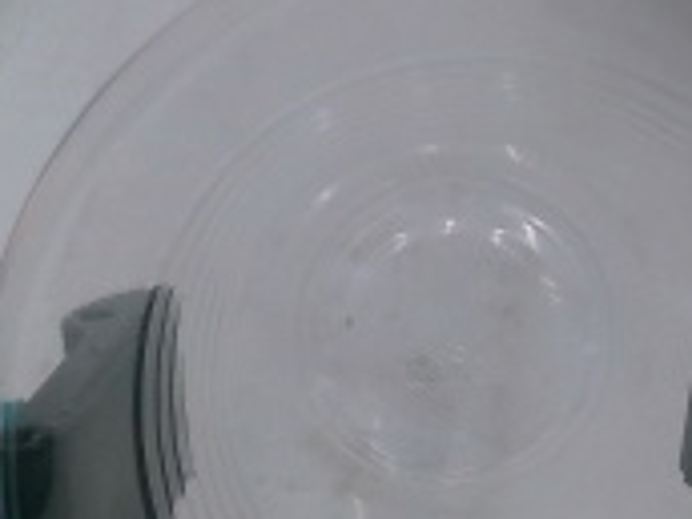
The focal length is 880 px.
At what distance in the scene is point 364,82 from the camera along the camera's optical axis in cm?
12.8

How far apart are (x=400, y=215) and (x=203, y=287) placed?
3.1 centimetres

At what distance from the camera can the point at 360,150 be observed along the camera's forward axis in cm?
12.8

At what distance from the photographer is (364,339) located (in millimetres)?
126

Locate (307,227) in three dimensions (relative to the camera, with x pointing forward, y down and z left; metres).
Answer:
(0.129, -0.004, 0.006)

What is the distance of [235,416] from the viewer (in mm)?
125

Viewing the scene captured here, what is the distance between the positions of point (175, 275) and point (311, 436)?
0.03 meters

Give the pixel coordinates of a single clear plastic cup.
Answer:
(512, 380)

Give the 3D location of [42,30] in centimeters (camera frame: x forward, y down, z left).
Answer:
(27.8, -7.0, 9.4)

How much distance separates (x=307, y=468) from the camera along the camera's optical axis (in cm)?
12.6

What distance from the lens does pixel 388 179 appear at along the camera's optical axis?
0.418 feet

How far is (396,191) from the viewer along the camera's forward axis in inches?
5.01

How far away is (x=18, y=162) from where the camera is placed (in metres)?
0.25
